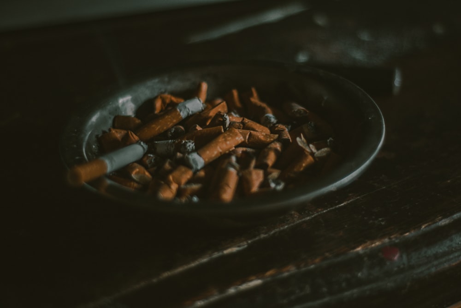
Q: Ignore everything else; how wide is the cigarette butt at column 106, row 164?
A: Approximately 8 mm.
Q: What is the distance between the camera and the pile of cigarette butts?
A: Approximately 238 mm.
Q: How long is the pile of cigarette butts physically?
A: Approximately 121 mm.
Q: how far away is the cigarette butt at column 106, row 164 from the camera in this shot
A: Approximately 223 mm.
